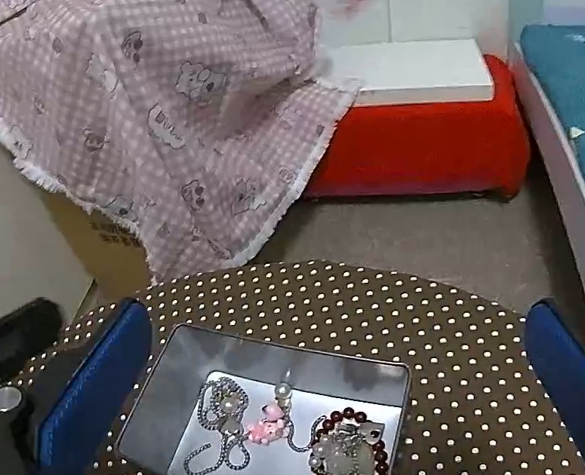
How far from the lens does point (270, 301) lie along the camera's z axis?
0.363m

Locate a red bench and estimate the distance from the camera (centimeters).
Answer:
[414,142], 117.7 centimeters

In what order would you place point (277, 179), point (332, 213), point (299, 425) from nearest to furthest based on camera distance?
1. point (299, 425)
2. point (277, 179)
3. point (332, 213)

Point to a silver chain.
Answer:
(217, 424)

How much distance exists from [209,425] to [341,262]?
1.009 metres

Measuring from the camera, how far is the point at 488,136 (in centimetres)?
112.6

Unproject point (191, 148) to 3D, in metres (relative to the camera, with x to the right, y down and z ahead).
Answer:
(-0.195, -0.166, 0.865)

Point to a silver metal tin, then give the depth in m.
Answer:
(202, 360), 0.303 m

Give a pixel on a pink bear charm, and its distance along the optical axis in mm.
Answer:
(266, 428), 284 mm

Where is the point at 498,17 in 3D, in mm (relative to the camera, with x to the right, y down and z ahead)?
(620, -655, 1195)

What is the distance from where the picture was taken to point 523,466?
234mm

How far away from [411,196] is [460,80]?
16.15 inches

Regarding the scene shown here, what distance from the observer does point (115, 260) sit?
1153mm

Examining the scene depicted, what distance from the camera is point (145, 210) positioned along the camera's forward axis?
32.89 inches

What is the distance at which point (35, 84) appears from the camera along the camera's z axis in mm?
749

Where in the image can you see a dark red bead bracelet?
(349,466)

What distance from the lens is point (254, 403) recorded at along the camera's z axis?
0.991 ft

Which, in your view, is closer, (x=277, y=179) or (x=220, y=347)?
(x=220, y=347)

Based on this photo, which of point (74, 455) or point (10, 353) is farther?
point (10, 353)

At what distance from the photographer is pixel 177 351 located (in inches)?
11.02

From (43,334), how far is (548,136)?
1.105 m

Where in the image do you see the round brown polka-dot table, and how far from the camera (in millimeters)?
(489, 436), 253 millimeters

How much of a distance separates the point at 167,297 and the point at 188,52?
1.951 ft
